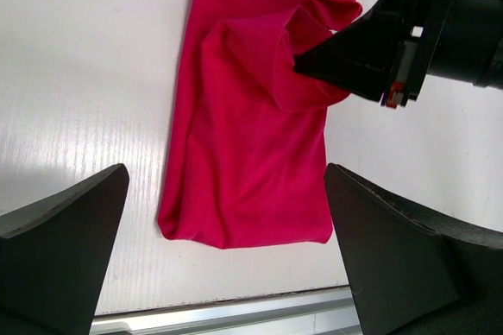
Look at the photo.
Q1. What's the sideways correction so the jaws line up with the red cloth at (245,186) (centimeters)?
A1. Maybe 1.5 centimeters right.

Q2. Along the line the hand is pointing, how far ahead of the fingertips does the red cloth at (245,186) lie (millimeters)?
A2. It's 61 millimeters.

